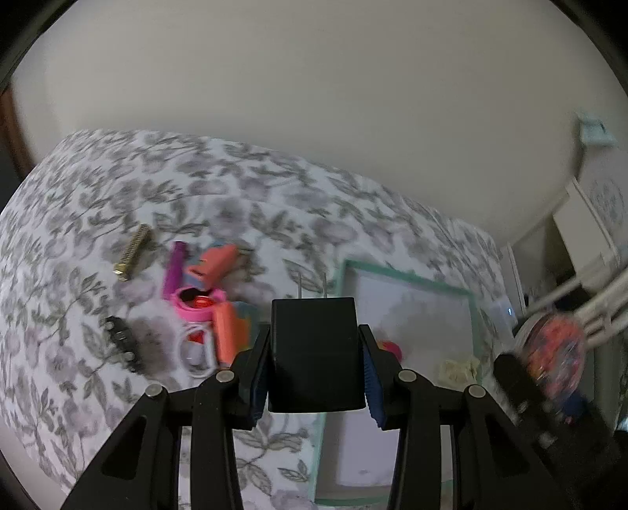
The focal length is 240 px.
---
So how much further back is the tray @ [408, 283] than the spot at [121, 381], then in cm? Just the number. 13.7
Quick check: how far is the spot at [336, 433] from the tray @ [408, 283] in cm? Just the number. 21.9
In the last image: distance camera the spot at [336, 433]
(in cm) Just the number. 21.6
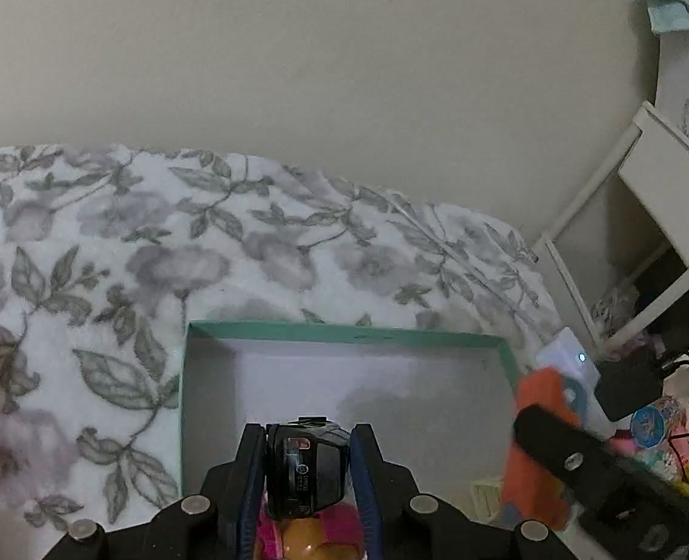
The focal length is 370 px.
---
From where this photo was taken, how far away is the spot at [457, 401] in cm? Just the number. 24.3
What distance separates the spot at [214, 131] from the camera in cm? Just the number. 33.5
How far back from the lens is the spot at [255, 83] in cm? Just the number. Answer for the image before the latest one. 32.4
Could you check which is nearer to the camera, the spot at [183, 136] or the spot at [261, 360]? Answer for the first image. spot at [261, 360]
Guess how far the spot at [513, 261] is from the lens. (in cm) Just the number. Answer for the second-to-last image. 44.7
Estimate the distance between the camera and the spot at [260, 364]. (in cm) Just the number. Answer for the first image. 8.4
